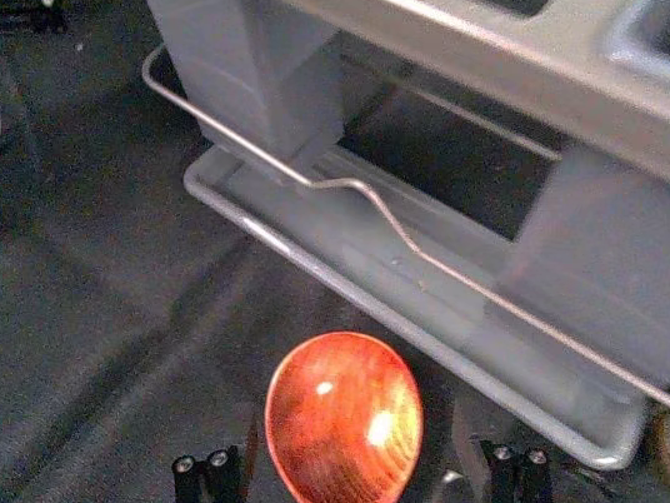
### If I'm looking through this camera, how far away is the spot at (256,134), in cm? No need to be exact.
Approx. 19 cm

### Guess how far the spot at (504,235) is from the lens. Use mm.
Approx. 254 mm

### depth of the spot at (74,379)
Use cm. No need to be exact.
Approx. 22 cm

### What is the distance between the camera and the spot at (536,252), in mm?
Approx. 139 mm

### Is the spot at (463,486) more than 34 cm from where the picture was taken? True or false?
False

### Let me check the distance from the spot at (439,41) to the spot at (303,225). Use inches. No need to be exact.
Approx. 6 in

